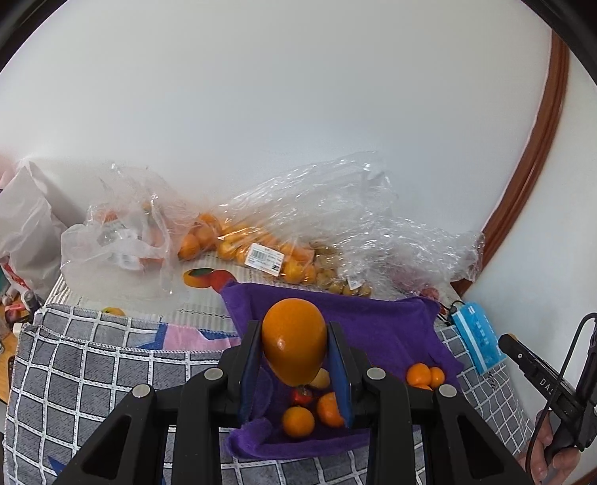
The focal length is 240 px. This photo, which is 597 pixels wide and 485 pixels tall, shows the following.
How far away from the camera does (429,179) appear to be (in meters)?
0.464

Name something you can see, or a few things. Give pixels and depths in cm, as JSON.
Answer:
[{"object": "red fruit", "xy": [301, 396], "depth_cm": 21.4}, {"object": "purple towel-lined tray", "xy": [381, 328], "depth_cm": 36.4}, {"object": "large orange fruit", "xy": [294, 341], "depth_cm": 9.6}]

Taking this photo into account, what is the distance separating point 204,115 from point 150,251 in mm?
234

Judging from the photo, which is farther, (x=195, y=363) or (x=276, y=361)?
(x=195, y=363)

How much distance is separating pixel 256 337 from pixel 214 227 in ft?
1.021

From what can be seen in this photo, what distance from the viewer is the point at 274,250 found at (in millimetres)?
375

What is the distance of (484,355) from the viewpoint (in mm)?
341

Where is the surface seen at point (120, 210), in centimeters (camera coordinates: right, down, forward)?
(-17.4, -3.7, 19.1)

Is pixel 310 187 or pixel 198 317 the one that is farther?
pixel 310 187

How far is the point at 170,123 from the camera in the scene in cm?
31.4

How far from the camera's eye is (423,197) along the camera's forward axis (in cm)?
48.9

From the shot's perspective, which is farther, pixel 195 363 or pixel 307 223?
pixel 307 223

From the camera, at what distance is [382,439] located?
0.044 meters

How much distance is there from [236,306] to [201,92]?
1.043 feet

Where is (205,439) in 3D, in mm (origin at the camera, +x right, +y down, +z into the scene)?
(-24, 49, 43)

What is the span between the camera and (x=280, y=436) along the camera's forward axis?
7.11 inches

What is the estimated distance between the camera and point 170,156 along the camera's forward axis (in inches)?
13.59

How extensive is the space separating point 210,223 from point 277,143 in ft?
0.561
